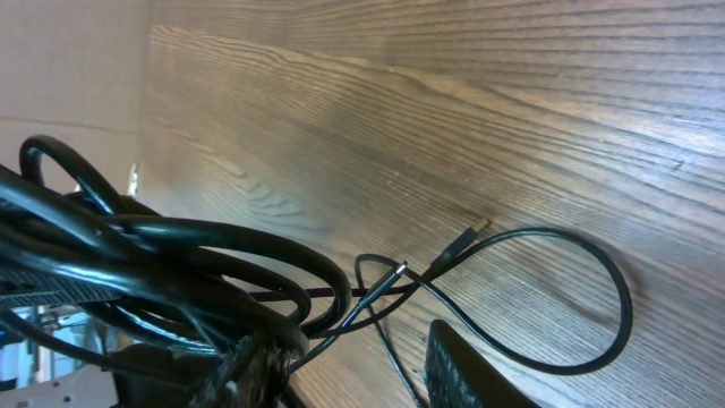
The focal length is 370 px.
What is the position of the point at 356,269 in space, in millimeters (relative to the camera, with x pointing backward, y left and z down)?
(-348, 3, 63)

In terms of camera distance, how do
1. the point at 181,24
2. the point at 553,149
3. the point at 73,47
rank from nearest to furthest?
the point at 553,149 < the point at 181,24 < the point at 73,47

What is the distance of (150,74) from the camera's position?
2.463 feet

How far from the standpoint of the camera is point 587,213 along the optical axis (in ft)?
0.706

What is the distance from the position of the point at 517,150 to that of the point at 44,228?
241 mm

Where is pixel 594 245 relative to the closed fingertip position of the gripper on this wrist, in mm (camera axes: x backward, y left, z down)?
(-118, -137, -10)

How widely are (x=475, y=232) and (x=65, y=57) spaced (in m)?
0.808

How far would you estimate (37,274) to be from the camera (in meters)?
0.088

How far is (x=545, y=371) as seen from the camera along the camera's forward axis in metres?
0.231

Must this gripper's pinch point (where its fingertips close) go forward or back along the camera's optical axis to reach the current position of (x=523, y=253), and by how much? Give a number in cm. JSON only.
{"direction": "forward", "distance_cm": 14.6}

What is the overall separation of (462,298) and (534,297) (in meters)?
0.052

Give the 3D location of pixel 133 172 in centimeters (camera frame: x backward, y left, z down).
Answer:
(-81.9, 50.7, -6.6)

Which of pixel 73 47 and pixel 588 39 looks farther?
pixel 73 47

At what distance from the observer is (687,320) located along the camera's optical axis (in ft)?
0.608

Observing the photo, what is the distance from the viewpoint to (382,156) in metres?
0.323

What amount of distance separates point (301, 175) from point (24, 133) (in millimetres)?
629

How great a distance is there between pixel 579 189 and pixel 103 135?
0.865m

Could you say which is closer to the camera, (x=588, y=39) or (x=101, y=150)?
(x=588, y=39)

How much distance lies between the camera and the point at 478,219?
0.263 m

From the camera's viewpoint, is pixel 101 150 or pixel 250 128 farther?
pixel 101 150

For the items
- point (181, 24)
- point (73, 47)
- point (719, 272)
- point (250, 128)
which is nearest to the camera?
point (719, 272)

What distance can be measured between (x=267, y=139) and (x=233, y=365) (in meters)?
0.405

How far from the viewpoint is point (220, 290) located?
0.092 meters

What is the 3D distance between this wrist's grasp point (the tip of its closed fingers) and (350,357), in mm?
286

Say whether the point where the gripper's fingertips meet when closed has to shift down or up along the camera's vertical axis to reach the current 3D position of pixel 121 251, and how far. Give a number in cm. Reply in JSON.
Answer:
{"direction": "up", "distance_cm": 2.3}

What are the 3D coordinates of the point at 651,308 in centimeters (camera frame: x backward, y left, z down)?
(-19.5, -15.7, 5.7)

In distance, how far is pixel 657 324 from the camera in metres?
0.193
